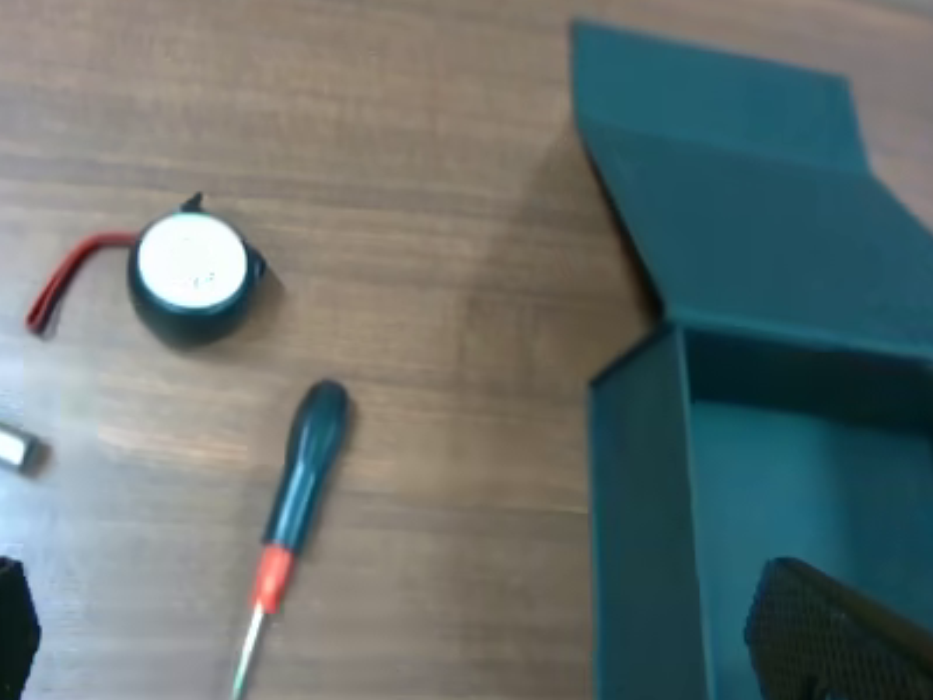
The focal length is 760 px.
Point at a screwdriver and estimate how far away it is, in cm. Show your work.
Location: (320, 418)
Endpoints: (228, 697), (333, 383)
Apparent span = sqrt((333 - 228)^2 + (697 - 383)^2) = 331 px
Physical span: about 13.2 cm
Distance = focal length * physical span / apparent span = 760 * 13.2 / 331 = 30.3 cm
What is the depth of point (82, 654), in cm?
29.0
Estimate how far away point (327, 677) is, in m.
0.304
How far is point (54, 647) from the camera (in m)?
0.289
